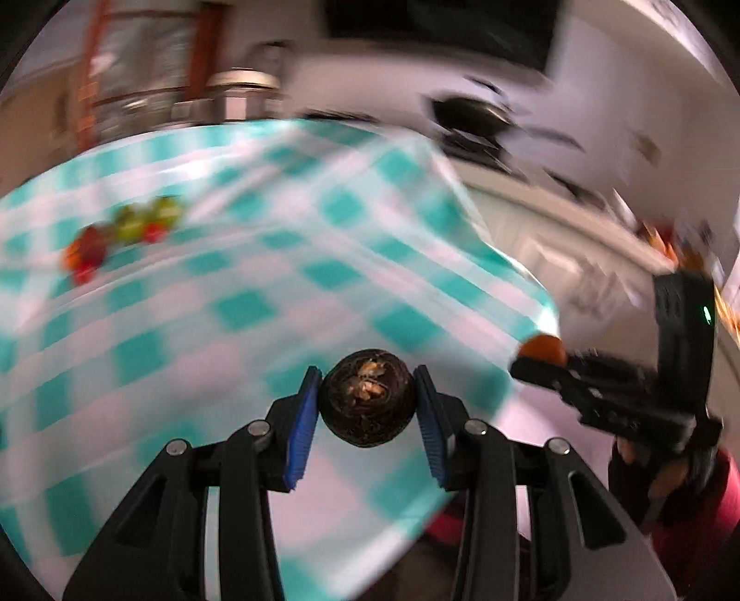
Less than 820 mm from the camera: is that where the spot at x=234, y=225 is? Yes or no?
Yes

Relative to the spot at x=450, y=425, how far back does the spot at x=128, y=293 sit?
~168 mm

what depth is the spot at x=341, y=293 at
~300 mm

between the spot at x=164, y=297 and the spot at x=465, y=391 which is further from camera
The spot at x=164, y=297

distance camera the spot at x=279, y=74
~918 mm

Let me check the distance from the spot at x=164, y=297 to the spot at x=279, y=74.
~1233 mm

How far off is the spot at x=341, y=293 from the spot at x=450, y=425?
~233 mm

